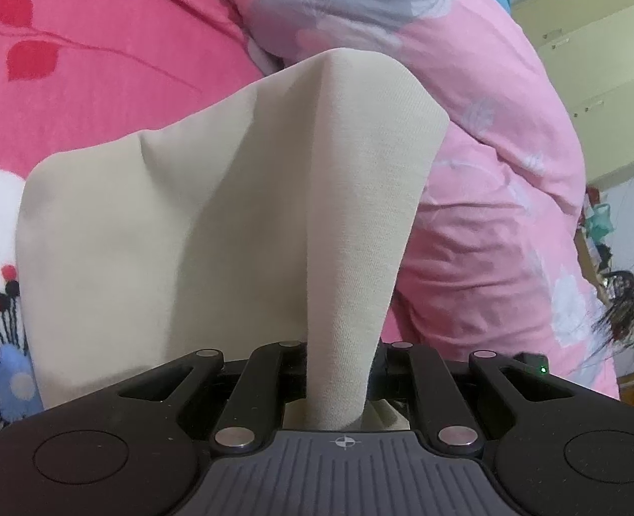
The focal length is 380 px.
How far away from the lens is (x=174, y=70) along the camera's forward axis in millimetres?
309

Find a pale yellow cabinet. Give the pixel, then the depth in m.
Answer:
(613,74), 1.195 m

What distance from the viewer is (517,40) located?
363mm

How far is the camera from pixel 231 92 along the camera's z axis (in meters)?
0.365

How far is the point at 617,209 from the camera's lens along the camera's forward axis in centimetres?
158.4

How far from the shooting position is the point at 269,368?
8.7 cm

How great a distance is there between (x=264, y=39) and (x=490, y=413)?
45.0 cm

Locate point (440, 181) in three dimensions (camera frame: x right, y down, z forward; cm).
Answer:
(12.3, -7.6, 36.0)

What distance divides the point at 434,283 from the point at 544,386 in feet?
1.097

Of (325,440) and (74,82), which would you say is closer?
(325,440)

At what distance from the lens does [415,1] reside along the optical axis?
31.5 cm

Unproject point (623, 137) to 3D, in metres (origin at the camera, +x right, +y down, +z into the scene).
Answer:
(1.395, -0.539, 1.243)

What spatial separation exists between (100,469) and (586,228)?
81.97 inches

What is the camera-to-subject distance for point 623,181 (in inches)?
59.57

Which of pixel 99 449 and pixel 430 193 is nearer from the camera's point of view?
pixel 99 449

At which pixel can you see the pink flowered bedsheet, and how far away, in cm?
(69, 34), 22.5 cm

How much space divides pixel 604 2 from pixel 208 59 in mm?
2047

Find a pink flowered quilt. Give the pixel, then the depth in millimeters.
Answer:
(446,84), 352 millimeters

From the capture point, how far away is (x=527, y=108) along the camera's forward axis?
14.64 inches

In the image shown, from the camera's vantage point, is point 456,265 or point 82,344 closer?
point 82,344

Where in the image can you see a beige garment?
(225, 220)
